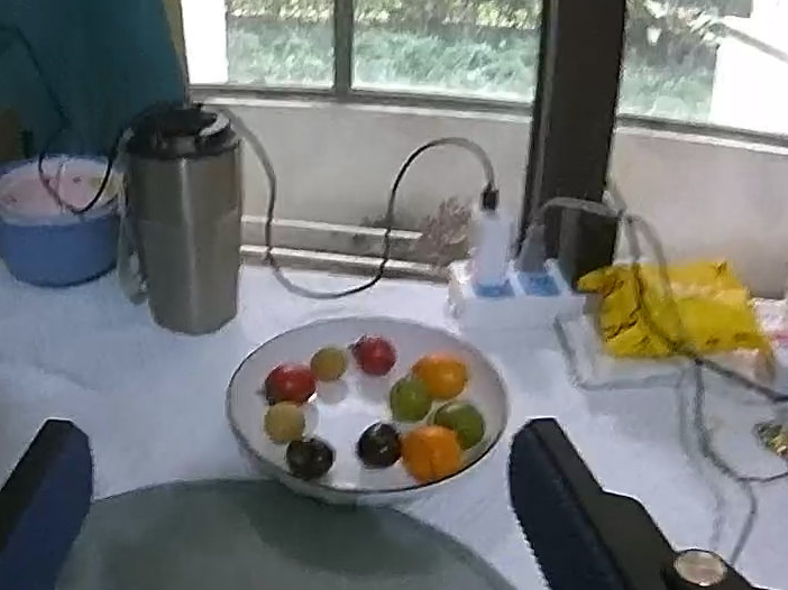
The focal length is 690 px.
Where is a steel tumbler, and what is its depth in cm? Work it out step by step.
Pixel: (184, 228)
Opposite edges: (178, 103), (183, 334)
Size in the image = √((183 - 178)² + (334 - 103)²) = 231 px
True size ≈ 17.9 cm
Depth = focal length × true size / size in the image = 690 × 17.9 / 231 = 53.5 cm
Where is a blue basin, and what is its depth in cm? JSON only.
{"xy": [47, 228], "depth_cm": 53.8}
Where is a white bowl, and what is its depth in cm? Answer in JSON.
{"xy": [347, 407], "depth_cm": 45.0}
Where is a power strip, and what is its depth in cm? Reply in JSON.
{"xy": [519, 284], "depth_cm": 55.1}
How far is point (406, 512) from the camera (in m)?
0.37
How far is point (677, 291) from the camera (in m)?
0.45
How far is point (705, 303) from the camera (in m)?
0.44
